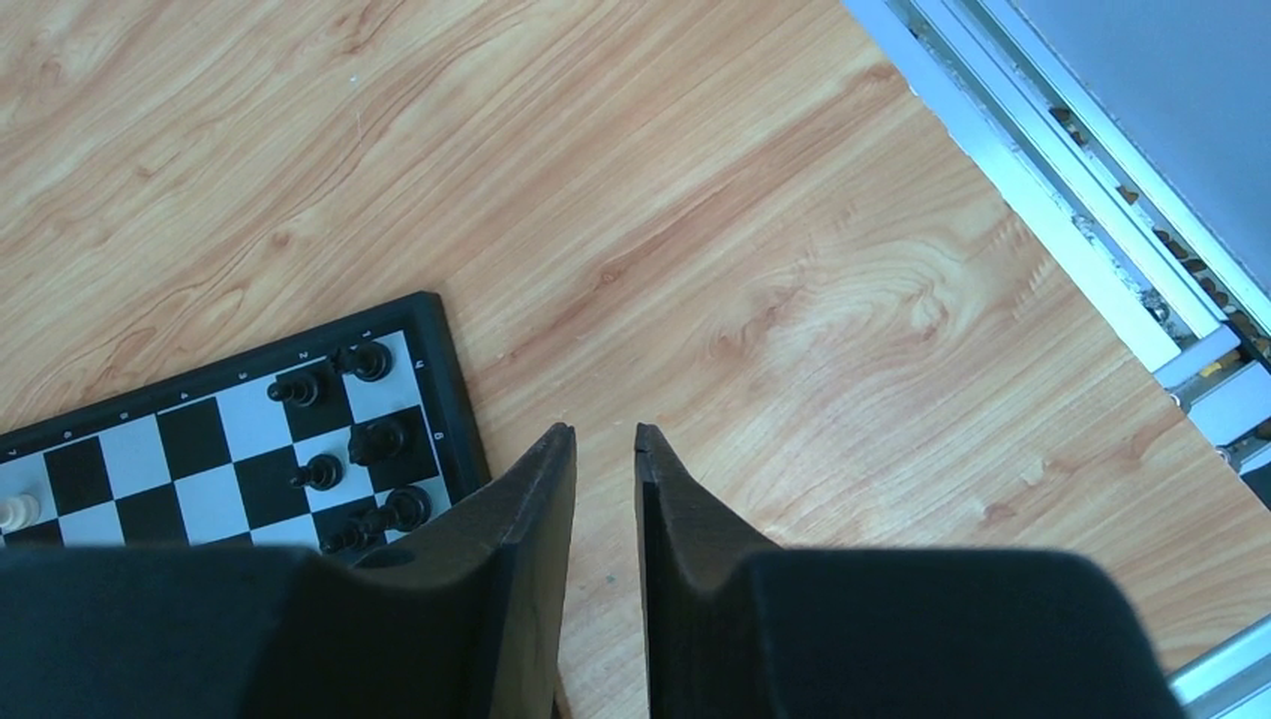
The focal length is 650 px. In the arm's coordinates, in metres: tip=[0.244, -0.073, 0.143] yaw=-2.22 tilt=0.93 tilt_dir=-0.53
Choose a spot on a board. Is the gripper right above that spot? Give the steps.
Board: pixel (161, 468)
Spot straight below the gripper: (663, 418)
Error right in the picture ≈ -0.230 m
Error up in the picture ≈ -0.026 m
Picture right, in the arm's axes = (cos(yaw), sin(yaw)) = (cos(-2.22), sin(-2.22)) = (-0.605, -0.797)
Picture up, in the arm's axes = (-sin(yaw), cos(yaw)) = (0.797, -0.605)
Move = error right · picture right + error up · picture up = -0.230 · (-0.605, -0.797) + (-0.026) · (0.797, -0.605) = (0.118, 0.199) m
Target = tip + move = (0.244, -0.073) + (0.118, 0.199) = (0.362, 0.126) m
Length of the move = √(0.118² + 0.199²) = 0.231 m
Lined up (within 0.02 m)? 0.231 ≥ 0.02, so no
